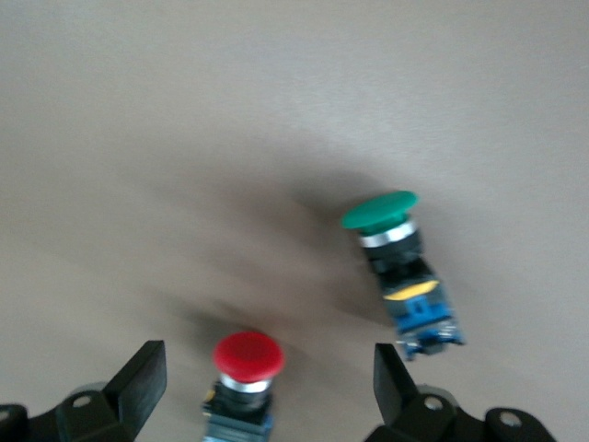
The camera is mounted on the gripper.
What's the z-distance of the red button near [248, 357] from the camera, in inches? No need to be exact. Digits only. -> 8
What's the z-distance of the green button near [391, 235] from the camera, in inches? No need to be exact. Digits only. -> 7
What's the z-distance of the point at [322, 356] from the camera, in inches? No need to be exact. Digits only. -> 9
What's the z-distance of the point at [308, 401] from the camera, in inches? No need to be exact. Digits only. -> 9
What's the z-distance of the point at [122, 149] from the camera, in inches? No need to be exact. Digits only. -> 8
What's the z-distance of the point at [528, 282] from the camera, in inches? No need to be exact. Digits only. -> 8
